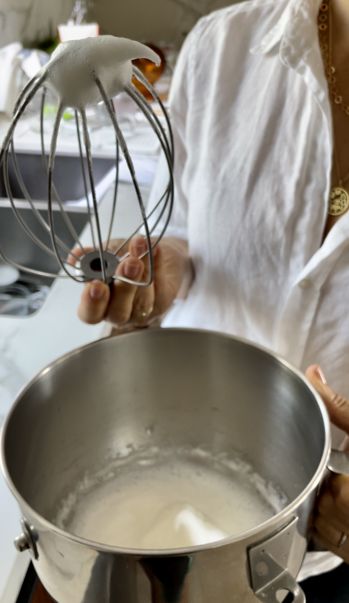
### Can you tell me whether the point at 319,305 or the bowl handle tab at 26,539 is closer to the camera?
the bowl handle tab at 26,539

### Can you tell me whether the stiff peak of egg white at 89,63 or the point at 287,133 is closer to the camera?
the stiff peak of egg white at 89,63

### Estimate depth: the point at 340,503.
48.0 cm

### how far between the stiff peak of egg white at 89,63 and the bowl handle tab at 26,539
29.3 cm

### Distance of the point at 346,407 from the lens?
53.0 cm

